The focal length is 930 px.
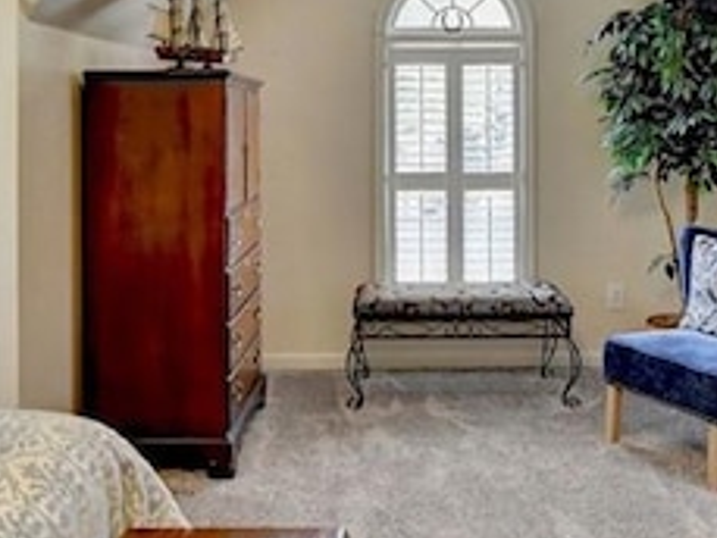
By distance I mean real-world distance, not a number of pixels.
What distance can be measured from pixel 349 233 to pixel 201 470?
1.86m

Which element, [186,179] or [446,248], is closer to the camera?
[186,179]

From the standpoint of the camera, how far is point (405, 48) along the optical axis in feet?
16.8

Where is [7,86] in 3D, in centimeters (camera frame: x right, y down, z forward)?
(-124, -66, 322)

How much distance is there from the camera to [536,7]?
509cm

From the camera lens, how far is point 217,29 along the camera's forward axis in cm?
397

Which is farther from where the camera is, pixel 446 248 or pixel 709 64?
pixel 446 248

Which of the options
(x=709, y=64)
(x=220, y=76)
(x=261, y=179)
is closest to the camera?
(x=220, y=76)

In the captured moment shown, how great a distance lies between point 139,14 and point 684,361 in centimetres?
285

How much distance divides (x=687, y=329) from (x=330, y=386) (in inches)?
72.3

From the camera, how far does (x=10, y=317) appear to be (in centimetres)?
336

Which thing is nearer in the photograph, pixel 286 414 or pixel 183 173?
pixel 183 173

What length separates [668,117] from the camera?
14.4 feet

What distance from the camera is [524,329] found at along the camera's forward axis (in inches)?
194

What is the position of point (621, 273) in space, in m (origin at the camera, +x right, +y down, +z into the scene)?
(1.49, 0.00, 5.27)

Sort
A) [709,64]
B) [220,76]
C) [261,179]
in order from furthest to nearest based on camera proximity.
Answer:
[261,179] > [709,64] > [220,76]

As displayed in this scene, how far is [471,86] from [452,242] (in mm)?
893

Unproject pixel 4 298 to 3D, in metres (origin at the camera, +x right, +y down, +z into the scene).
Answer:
(-1.25, 0.09, 3.35)

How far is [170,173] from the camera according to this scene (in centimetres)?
366

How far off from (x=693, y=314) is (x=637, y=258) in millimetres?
1089

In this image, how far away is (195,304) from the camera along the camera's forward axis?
372 cm

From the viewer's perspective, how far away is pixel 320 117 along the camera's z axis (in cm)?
518

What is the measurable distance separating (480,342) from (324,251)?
1.00 m
